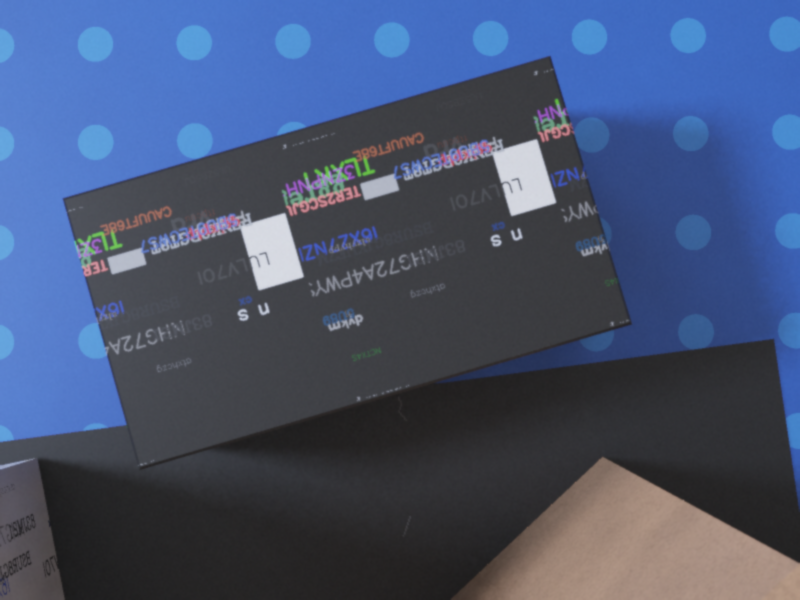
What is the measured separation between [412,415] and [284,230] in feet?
0.30

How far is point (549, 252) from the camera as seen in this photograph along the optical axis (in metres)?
0.28

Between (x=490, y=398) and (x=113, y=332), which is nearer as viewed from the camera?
(x=113, y=332)

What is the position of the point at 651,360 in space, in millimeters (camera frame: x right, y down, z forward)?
(80, 19, 346)

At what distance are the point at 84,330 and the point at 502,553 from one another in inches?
5.88

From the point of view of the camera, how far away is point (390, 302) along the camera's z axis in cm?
28.0

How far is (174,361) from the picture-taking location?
0.28 meters

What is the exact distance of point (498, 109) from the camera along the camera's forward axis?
0.28 metres

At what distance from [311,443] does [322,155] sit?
0.10 metres

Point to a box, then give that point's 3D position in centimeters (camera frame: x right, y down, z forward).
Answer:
(345, 262), at (-1.4, -1.0, 28.0)

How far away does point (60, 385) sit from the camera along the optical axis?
34.6cm

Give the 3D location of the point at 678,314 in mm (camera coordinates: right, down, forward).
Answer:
(88, 5, 347)

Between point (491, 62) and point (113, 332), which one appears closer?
point (113, 332)

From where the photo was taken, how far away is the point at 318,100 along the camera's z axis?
1.147 ft

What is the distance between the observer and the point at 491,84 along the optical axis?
0.28m

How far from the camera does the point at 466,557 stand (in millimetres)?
343

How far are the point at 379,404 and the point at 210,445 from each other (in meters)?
0.08
